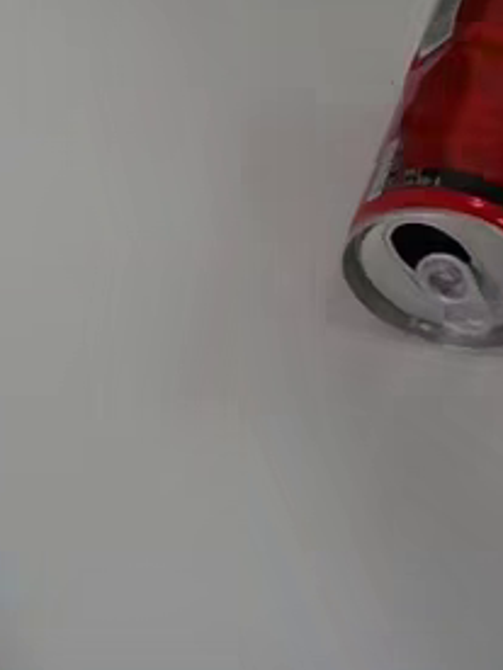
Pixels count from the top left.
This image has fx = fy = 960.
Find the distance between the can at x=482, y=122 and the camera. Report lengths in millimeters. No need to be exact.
220 millimetres
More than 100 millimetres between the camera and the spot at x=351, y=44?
Yes
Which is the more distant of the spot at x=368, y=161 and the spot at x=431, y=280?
The spot at x=368, y=161
